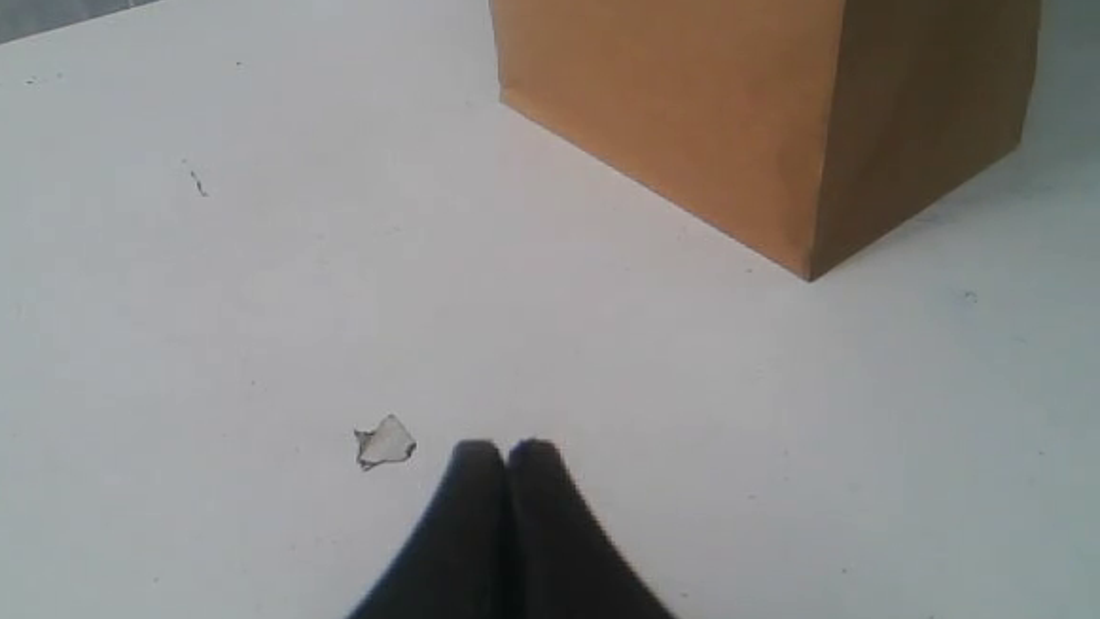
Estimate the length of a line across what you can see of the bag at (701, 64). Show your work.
True size: about 23.7 cm
Opposite edges: (498, 64), (1034, 64)
Size in the image = 1034 - 498 = 536 px
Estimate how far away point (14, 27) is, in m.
0.737
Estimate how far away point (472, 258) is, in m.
0.402
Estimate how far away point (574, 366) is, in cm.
34.2
